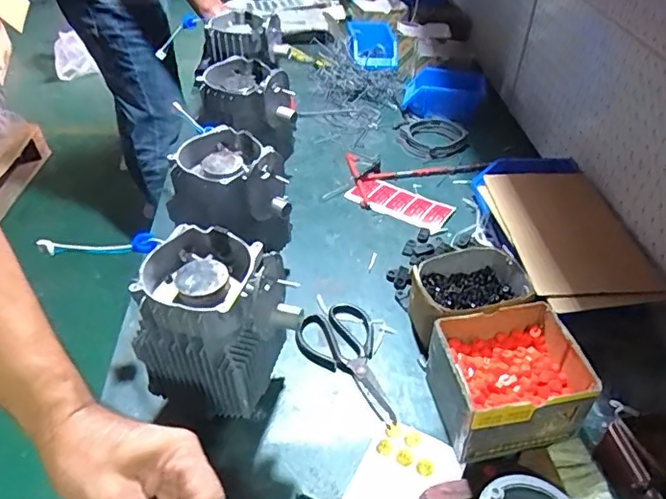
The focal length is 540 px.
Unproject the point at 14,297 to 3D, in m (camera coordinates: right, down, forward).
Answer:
(-0.228, 0.035, 0.405)

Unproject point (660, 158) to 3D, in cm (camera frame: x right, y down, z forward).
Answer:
(45.7, -12.7, 72.5)

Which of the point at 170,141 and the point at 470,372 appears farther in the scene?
the point at 170,141

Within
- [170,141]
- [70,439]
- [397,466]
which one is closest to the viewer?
[70,439]

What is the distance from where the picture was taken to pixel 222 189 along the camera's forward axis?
67.4cm

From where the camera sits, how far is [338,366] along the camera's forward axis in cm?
70.3

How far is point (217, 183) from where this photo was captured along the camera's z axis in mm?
670

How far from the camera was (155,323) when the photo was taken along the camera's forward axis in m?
0.54

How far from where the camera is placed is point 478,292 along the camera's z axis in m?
0.75

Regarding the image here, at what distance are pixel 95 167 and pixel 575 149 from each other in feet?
7.26

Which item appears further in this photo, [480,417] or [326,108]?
[326,108]

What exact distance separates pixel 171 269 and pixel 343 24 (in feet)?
3.57

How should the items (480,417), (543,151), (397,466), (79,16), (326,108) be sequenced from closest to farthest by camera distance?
(480,417)
(397,466)
(543,151)
(326,108)
(79,16)

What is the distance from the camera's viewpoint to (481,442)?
0.57 m

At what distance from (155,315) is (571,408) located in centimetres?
44.0

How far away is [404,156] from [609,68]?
0.41m

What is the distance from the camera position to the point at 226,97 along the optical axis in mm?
868

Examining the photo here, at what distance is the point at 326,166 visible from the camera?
106.4 cm

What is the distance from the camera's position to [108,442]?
37.8 centimetres

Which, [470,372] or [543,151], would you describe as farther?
[543,151]

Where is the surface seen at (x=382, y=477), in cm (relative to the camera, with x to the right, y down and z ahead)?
(5.5, 25.1, 59.1)

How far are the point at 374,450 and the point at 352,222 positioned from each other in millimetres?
427

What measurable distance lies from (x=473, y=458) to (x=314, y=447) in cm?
17.9
